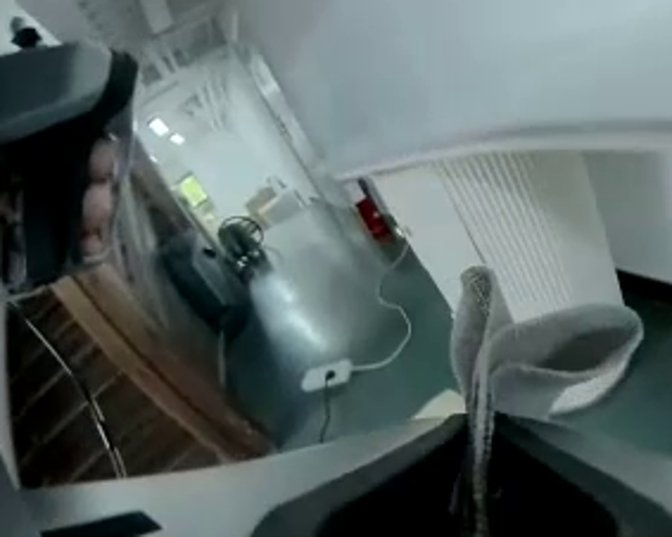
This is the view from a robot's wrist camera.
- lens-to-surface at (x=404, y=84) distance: 4.1 feet
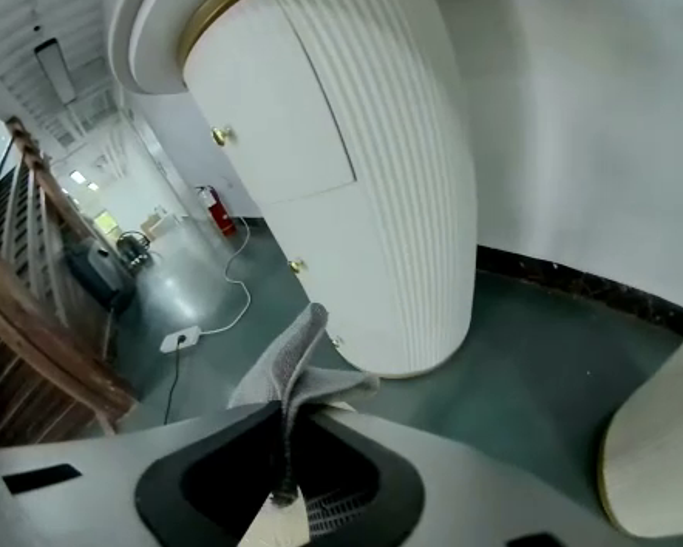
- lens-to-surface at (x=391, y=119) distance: 0.7 feet
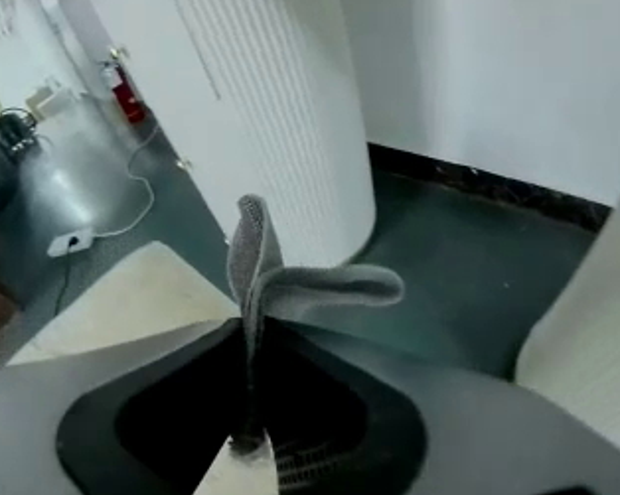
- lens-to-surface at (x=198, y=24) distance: 0.9 feet
